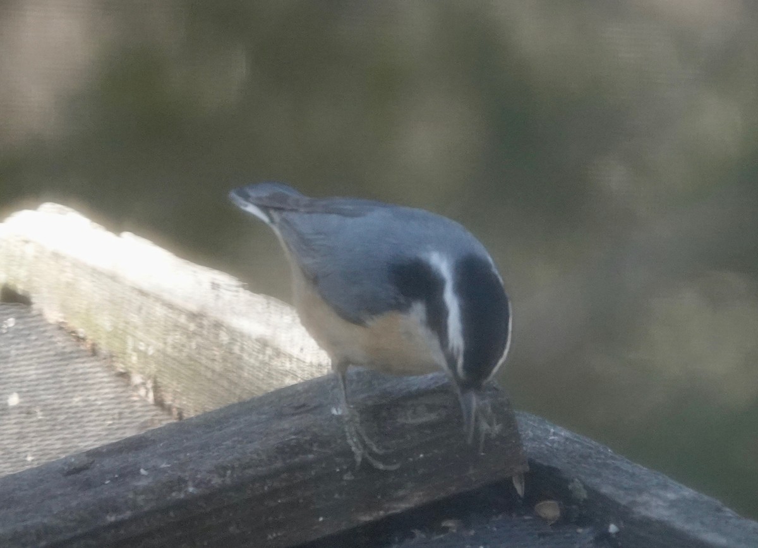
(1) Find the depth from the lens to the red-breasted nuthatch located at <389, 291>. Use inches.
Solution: around 18.0 inches
